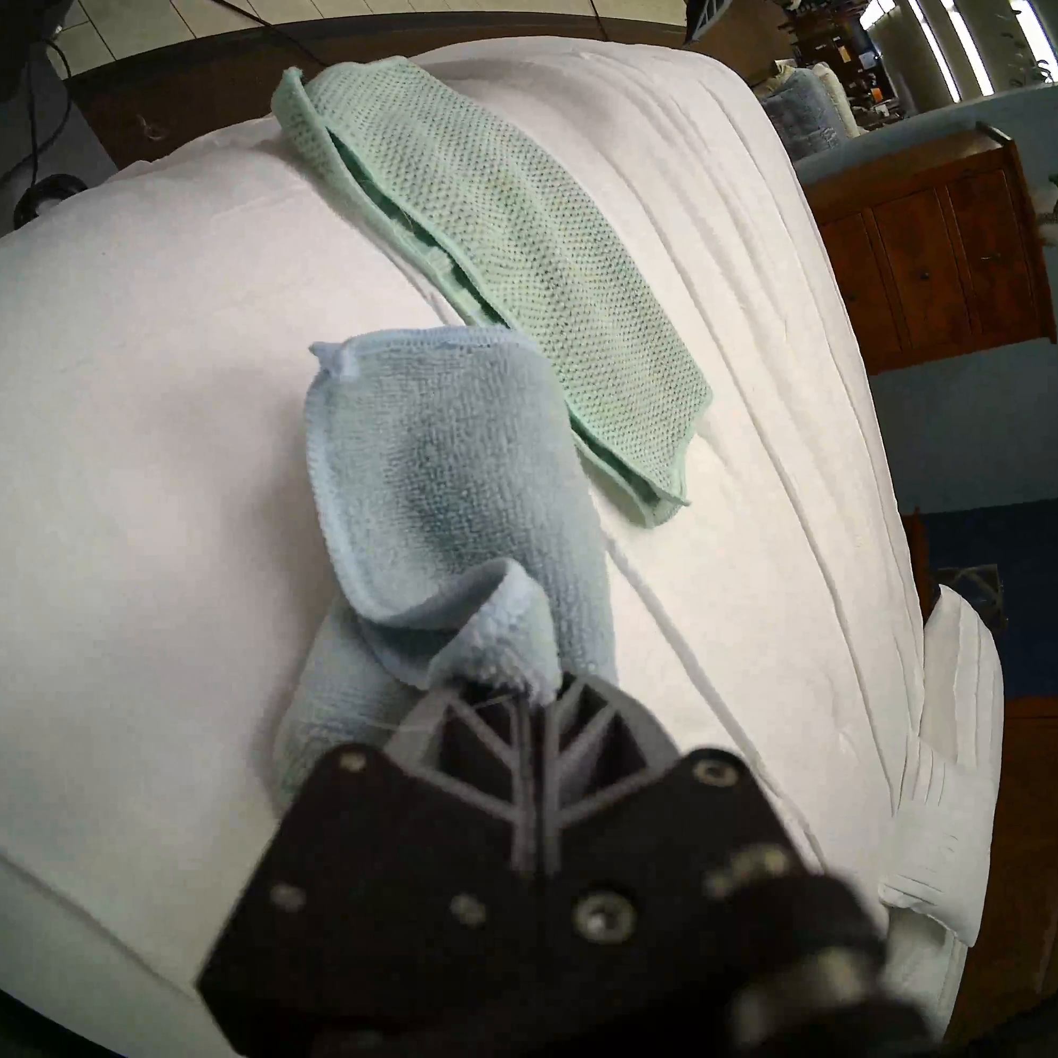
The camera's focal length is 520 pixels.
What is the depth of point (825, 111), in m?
2.669
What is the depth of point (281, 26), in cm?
93.3
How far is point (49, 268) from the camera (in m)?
0.126
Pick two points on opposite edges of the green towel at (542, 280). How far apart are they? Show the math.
Actual size ≈ 27.0 cm
Opposite edges: (336, 65), (691, 436)
Apparent size = √((691 − 336)² + (436 − 65)²) = 513 px
